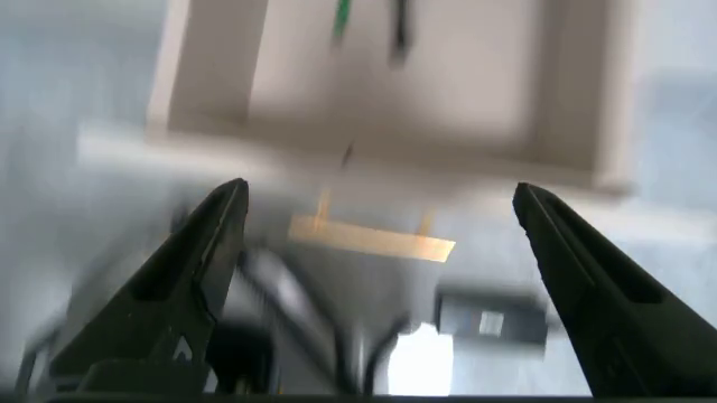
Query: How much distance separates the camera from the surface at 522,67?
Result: 15.8 inches
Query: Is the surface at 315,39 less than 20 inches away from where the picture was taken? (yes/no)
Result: yes
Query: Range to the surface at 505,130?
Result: 15.7 inches
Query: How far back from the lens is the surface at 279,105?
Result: 16.5 inches
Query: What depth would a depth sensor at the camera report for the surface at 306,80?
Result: 16.5 inches
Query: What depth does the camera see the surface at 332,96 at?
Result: 16.4 inches
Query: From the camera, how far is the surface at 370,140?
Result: 16.2 inches
